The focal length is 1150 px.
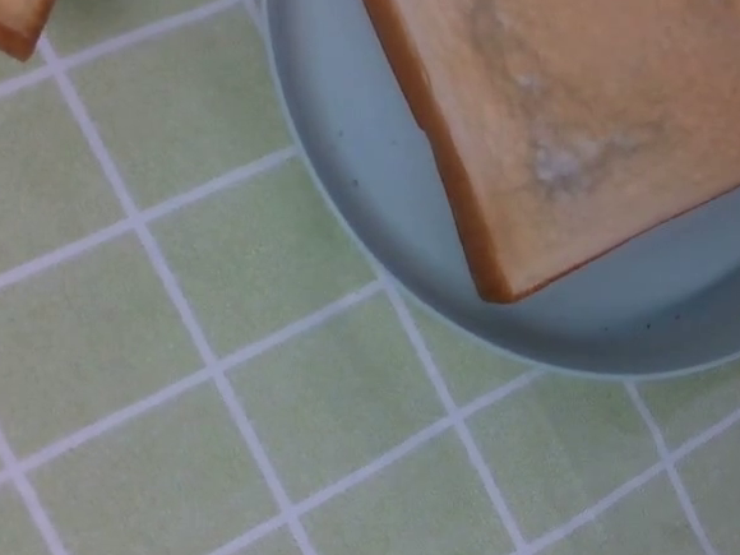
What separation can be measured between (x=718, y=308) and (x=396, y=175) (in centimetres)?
9.8

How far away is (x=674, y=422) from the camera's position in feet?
1.028

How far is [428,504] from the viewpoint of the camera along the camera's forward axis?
0.295 m

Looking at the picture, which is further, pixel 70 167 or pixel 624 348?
pixel 624 348

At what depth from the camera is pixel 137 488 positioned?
278 millimetres

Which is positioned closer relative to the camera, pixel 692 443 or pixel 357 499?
pixel 357 499

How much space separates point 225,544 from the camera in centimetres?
28.2

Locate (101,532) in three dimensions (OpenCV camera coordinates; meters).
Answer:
(-0.061, 0.059, 0.275)

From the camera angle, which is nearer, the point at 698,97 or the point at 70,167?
the point at 70,167

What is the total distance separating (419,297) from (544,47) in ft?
0.242

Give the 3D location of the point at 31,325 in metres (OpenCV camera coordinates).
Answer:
(-0.077, 0.011, 0.275)

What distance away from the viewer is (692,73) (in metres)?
0.304

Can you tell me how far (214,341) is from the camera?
0.935 feet

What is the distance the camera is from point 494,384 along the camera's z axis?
302mm

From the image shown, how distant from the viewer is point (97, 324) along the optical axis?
27.9 centimetres

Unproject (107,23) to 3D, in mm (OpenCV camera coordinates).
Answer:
(-62, -61, 285)

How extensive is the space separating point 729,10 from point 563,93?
0.188 ft

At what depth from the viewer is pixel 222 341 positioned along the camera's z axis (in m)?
0.286

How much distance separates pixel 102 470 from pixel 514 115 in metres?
0.131

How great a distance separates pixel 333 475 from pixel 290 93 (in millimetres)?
94

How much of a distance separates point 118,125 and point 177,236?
3.0 cm
